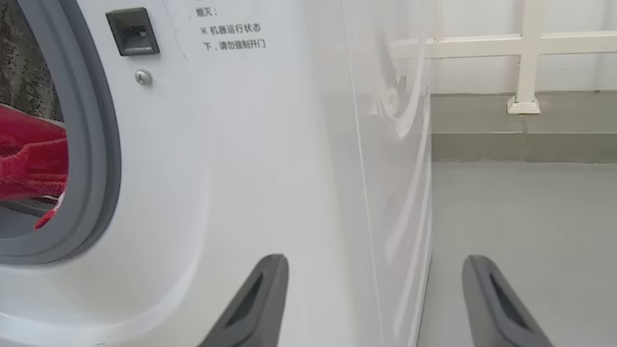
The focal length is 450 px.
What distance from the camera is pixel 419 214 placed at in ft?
1.808

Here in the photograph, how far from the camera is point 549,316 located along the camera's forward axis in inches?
23.12

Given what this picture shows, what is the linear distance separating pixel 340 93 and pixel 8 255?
317mm

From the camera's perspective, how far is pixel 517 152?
991mm

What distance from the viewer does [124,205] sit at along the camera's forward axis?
0.991 feet

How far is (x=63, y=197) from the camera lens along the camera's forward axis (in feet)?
1.022

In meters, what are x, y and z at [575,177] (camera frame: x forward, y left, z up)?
(0.903, -0.580, -0.004)

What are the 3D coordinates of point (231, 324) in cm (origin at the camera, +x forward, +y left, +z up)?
(8.6, 1.5, -3.0)

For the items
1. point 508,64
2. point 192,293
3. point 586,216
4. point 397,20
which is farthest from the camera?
point 508,64

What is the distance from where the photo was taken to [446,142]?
104.6cm

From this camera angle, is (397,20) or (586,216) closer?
(397,20)

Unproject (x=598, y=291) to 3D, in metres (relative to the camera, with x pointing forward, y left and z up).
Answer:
(0.610, -0.443, -0.178)

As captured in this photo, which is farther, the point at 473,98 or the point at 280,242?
the point at 473,98

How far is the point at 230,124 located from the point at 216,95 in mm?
14

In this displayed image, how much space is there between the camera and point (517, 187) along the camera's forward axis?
0.904 metres

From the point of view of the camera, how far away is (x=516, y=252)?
723mm

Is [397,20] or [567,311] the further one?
[567,311]

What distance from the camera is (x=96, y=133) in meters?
0.274

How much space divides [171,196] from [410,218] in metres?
0.272

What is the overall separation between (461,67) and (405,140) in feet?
2.829

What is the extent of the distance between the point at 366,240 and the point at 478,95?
1.047 metres

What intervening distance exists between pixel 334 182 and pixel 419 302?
0.427 metres

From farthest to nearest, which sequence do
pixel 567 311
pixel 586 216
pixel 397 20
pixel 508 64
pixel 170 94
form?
pixel 508 64 > pixel 586 216 > pixel 567 311 > pixel 397 20 > pixel 170 94
